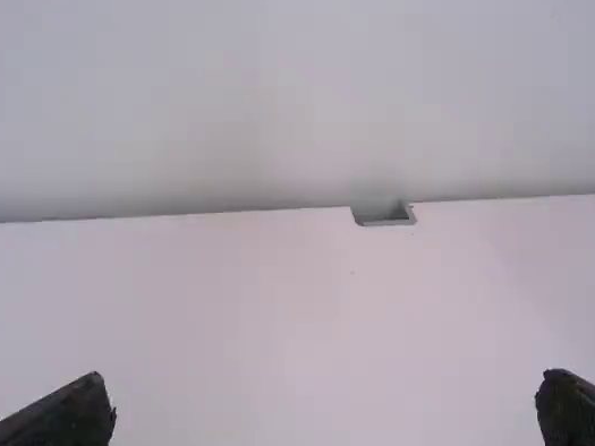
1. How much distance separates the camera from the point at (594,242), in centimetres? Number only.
46.4
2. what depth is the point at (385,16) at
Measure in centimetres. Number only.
35.2
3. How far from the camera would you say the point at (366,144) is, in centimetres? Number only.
44.0
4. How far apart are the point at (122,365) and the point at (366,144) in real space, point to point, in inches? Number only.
11.4
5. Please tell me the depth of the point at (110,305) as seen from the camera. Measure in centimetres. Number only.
35.7
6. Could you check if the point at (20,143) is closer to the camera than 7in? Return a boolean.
False
